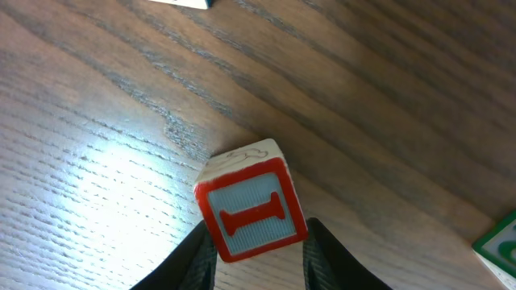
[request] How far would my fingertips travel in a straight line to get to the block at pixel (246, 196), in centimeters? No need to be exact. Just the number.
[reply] 2
